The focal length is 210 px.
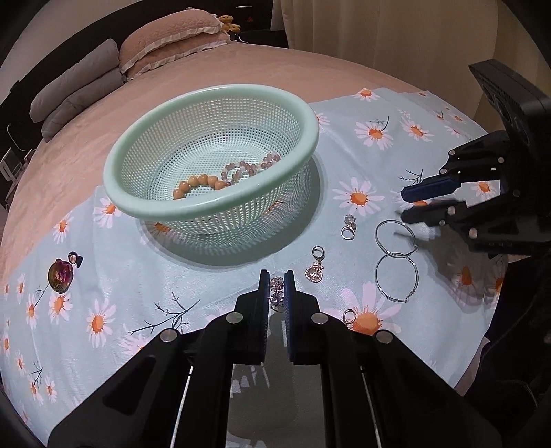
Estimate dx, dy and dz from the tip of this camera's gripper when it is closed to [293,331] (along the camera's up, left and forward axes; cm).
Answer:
(-0.5, -0.7, -5.9)

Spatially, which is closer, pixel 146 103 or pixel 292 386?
pixel 292 386

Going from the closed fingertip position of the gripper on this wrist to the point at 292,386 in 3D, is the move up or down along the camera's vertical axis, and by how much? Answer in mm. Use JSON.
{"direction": "down", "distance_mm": 81}

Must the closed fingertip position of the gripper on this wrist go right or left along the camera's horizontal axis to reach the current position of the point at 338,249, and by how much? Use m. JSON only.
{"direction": "right", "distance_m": 0.055}

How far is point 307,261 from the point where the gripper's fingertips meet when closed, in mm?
53

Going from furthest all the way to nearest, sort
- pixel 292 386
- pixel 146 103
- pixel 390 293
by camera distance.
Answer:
1. pixel 146 103
2. pixel 390 293
3. pixel 292 386

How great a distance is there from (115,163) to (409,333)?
30.2 centimetres

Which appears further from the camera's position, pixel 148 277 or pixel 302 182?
pixel 302 182

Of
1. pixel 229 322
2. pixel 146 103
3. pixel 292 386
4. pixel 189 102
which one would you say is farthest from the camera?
pixel 146 103

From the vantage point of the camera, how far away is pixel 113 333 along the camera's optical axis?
5.14 inches

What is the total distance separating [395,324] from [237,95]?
30.1 cm

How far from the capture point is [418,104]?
374 mm

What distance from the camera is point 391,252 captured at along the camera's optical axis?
0.173 metres

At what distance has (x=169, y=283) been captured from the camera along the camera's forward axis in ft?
0.545

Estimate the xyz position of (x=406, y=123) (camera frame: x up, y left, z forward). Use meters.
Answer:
(0.179, -0.232, 0.292)

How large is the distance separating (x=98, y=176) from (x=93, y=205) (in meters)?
0.082

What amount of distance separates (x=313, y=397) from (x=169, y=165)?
295 millimetres

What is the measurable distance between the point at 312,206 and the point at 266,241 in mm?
60

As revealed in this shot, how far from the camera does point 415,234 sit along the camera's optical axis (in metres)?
0.181

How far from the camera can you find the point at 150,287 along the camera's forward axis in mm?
163

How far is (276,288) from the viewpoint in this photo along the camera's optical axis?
0.537 ft

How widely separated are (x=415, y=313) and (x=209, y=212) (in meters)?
0.180

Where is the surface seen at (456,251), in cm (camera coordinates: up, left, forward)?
(-2.9, -19.6, 16.5)

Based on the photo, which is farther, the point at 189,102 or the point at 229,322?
the point at 189,102

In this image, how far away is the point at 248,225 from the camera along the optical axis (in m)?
0.203

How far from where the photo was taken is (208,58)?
0.686m

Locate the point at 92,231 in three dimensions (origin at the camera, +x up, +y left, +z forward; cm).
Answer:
(-0.9, 23.0, 19.3)
